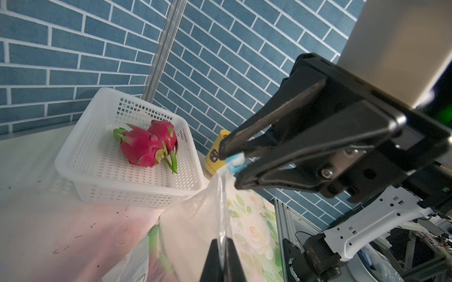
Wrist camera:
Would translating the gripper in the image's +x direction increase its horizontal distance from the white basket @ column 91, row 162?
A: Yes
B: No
A: Yes
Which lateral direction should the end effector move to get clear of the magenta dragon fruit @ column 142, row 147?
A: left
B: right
B: right
